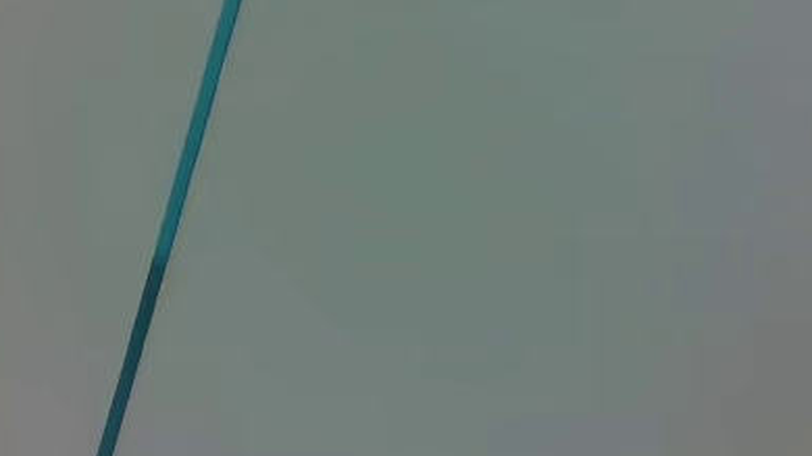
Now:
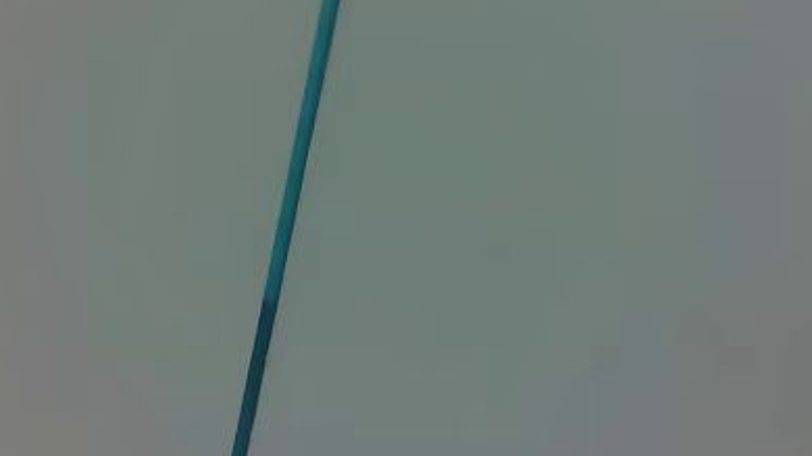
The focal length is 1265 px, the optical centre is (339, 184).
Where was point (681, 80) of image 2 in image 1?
[578, 44]
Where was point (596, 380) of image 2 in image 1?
[476, 323]
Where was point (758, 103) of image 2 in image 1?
[648, 71]
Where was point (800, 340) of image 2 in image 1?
[668, 299]
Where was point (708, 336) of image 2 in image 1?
[584, 289]
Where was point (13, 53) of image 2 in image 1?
out of view
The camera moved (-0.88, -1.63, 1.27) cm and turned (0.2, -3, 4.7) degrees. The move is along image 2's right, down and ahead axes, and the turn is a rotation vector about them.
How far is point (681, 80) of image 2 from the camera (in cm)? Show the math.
In image 1: (578, 44)
Lens distortion: small
Without the rotation = (578, 44) rotated by (-0.2, 3, -4.7) degrees = (635, 25)
Disparity in y = 25 - 80 = -55 px
Pixels from centre = 25 - 184 = -159 px
Depth = (focal length · move down - pixels from centre · move ahead) / disparity = (1265 · (-1.63) - (-159) · 1.27) / (-55) = (-2061.95 - (-201.93)) / (-55) = -1860.02 / (-55) = 33.8 cm
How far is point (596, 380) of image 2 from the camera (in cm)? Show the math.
In image 1: (476, 323)
Lens distortion: small
Without the rotation = (476, 323) rotated by (-0.2, 3, -4.7) degrees = (555, 314)
Disparity in y = 314 - 380 = -66 px
Pixels from centre = 314 - 184 = 130 px
Depth = (focal length · move down - pixels from centre · move ahead) / disparity = (1265 · (-1.63) - 130 · 1.27) / (-66) = (-2061.95 - 165.1) / (-66) = -2227.05 / (-66) = 33.7 cm
